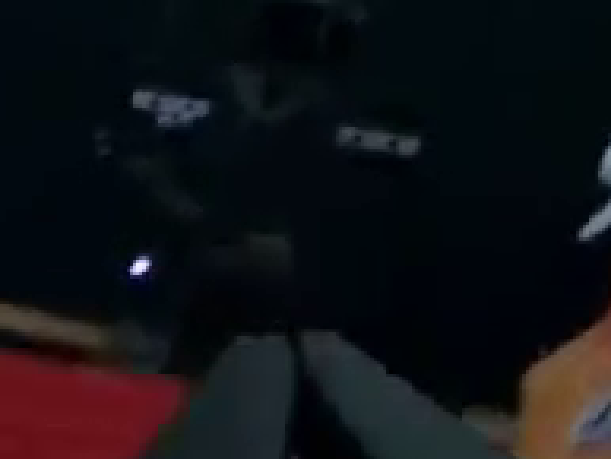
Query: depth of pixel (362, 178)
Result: Measured from the camera, pixel (362, 178) is 63.5 cm away.
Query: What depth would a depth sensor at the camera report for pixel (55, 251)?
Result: Along the camera's viewing axis, pixel (55, 251) is 146.9 cm out.
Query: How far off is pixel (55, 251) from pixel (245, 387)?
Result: As the crow flies, pixel (245, 387) to pixel (55, 251) is 142.5 cm.
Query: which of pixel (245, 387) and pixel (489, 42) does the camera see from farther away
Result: Seen from the camera, of pixel (245, 387) and pixel (489, 42) the further one is pixel (489, 42).
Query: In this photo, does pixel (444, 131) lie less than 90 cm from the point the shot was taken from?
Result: No
